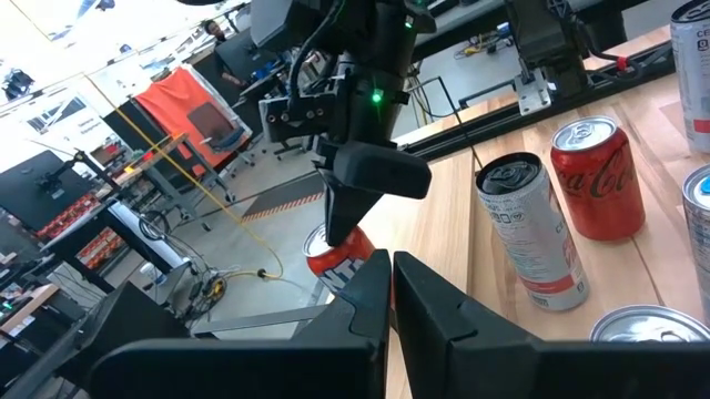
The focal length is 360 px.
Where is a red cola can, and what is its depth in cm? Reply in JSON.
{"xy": [592, 160], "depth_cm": 32.4}
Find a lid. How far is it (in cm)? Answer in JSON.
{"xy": [588, 132], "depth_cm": 33.5}
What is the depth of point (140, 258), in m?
4.123
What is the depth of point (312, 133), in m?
0.281
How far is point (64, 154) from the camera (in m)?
2.904
